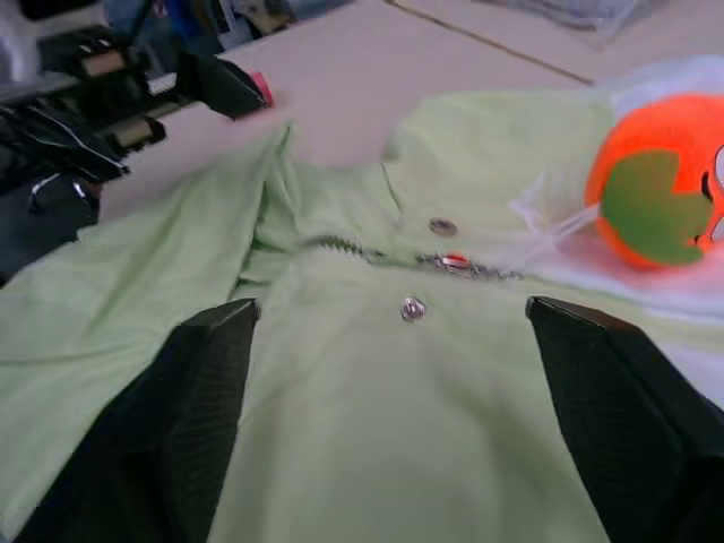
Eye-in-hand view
For this image, determine the depth of the zipper near (451, 261).
Answer:
About 8.2 in from the camera.
distance camera the spot at pixel (485, 137)
Answer:
Roughly 10.8 in.
What distance separates the spot at pixel (389, 147) from the camera?
Answer:
Maybe 11.1 in.
